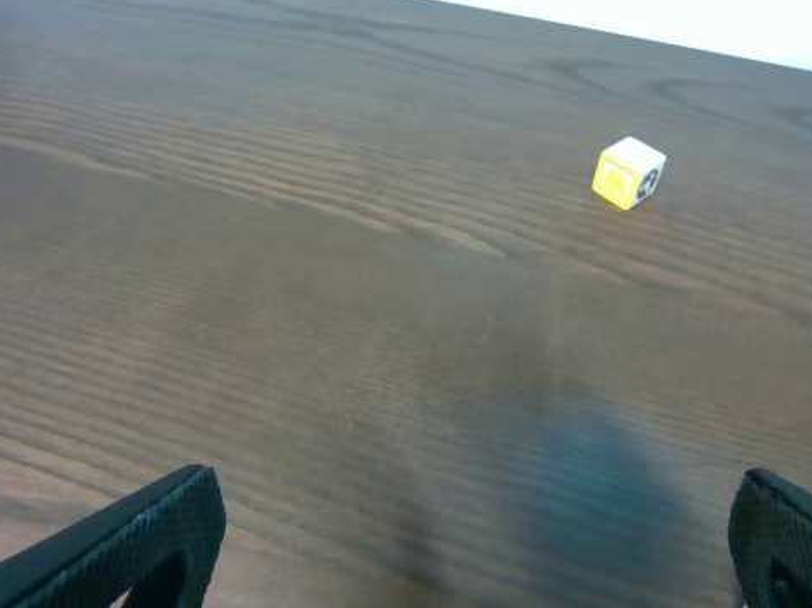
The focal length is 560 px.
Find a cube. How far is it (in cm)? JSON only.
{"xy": [633, 163], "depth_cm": 34.1}
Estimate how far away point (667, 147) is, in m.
0.411
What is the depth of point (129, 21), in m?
0.469
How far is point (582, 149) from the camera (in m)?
0.398
